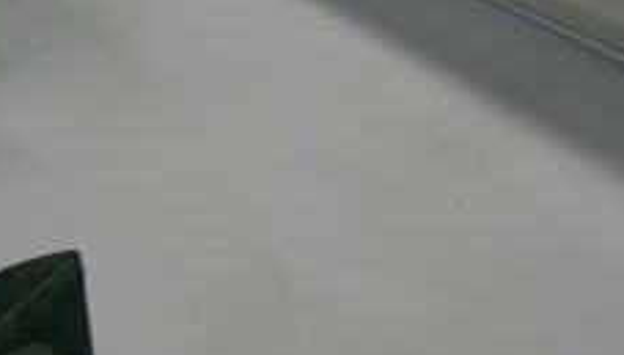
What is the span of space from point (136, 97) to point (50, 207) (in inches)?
2.25

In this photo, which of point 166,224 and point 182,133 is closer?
point 166,224

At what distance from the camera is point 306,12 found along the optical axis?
26.5cm

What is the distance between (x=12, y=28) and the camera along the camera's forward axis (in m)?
0.285

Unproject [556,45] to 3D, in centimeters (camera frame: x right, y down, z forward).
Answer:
(9.3, -5.0, 23.0)

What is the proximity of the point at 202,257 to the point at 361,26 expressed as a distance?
122 millimetres

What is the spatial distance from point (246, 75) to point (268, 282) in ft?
0.315

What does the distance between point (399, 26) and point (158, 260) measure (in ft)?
0.447

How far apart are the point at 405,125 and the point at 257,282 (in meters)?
0.078

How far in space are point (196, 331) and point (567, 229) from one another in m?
0.115

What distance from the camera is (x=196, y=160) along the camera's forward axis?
0.217m

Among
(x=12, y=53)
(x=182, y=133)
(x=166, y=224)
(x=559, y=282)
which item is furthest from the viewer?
(x=12, y=53)

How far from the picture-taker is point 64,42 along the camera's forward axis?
0.896ft

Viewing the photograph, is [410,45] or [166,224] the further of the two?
[410,45]

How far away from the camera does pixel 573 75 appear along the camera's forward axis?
219 mm

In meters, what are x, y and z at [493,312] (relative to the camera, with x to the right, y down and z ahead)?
(0.051, 0.038, 0.165)

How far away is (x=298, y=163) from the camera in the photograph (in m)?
0.211

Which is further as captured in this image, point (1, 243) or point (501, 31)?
point (501, 31)

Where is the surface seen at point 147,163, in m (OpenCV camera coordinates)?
(-0.060, -0.005, 0.220)

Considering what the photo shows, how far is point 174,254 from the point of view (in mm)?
193

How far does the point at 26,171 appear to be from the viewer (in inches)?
8.86

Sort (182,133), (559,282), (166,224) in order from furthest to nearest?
(182,133)
(166,224)
(559,282)

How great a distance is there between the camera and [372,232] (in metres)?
0.188
